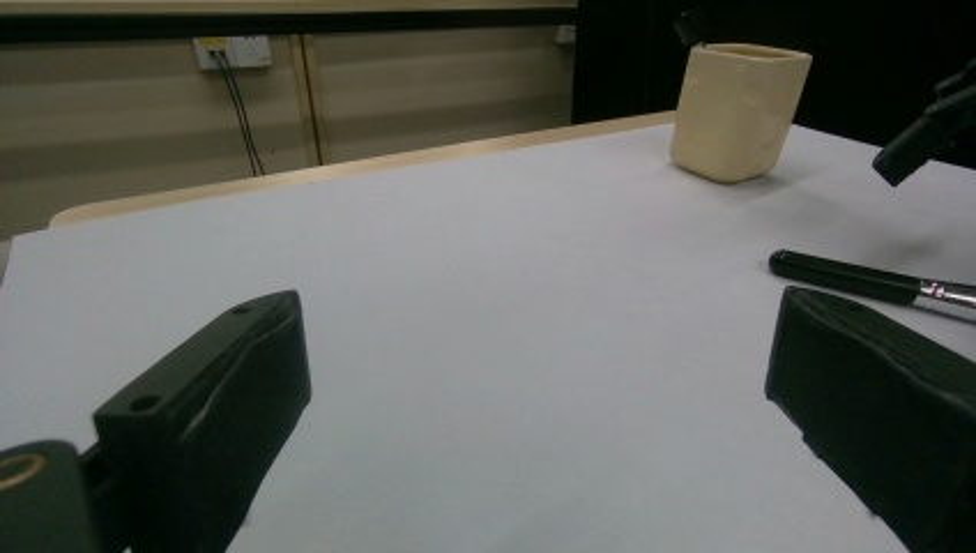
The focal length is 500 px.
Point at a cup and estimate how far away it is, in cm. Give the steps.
Position in the image: (744, 77)
Endpoints: (679, 97), (790, 125)
Size in pixels = √((790 - 679)² + (125 - 97)²) = 114 px
Real size ≈ 10.0 cm
Distance from the camera = focal length · real size / size in pixels = 500 · 10.0 / 114 = 43.9 cm
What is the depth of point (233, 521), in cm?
7.1
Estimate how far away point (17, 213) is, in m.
1.171
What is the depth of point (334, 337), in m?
0.260
